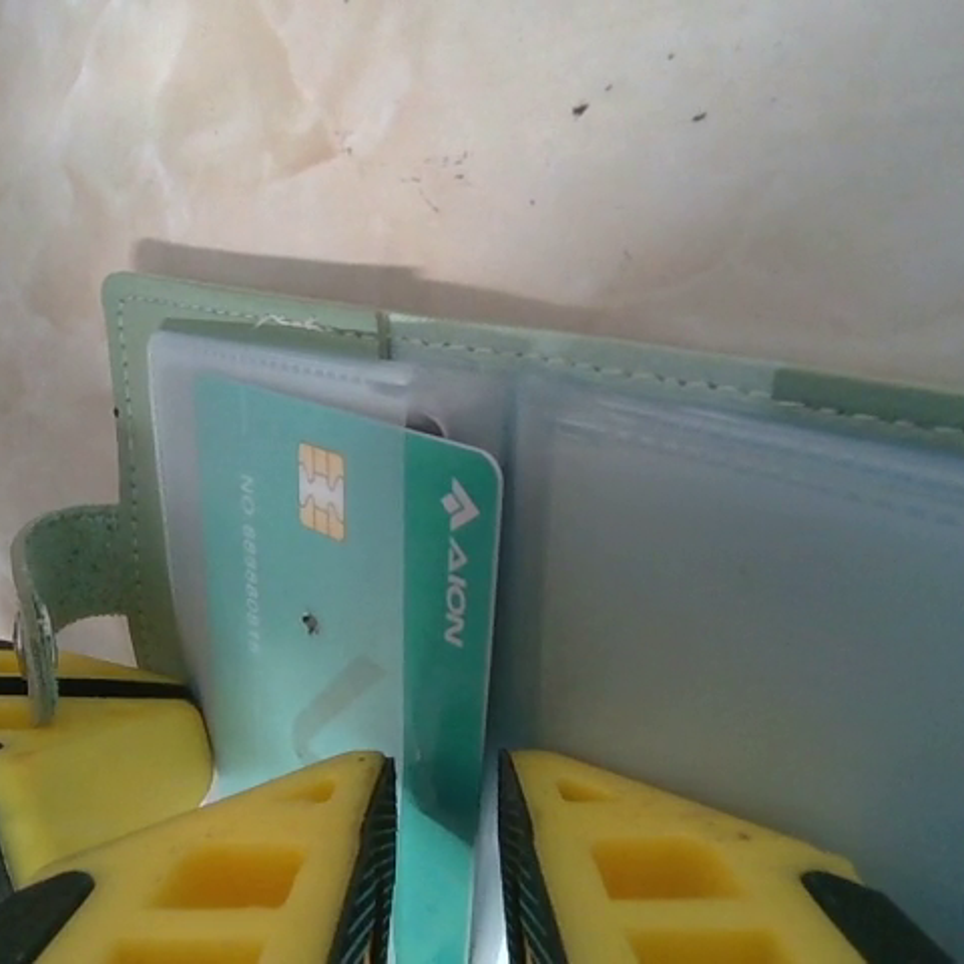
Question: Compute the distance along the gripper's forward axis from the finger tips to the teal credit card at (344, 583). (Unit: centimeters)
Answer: 1.8

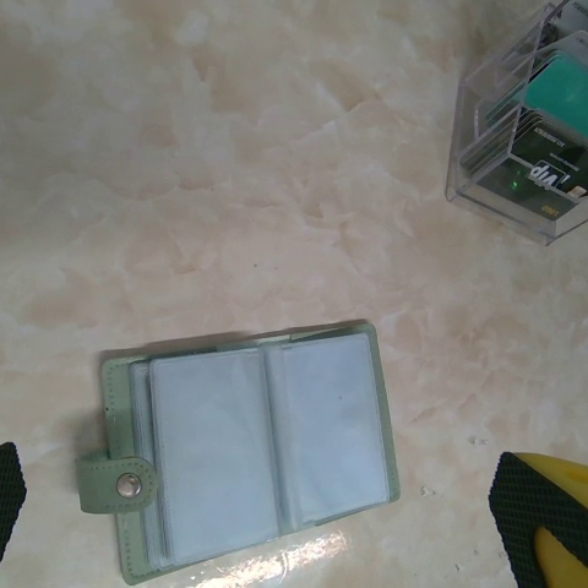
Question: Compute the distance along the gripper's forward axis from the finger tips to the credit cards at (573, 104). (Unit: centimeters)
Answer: 26.5

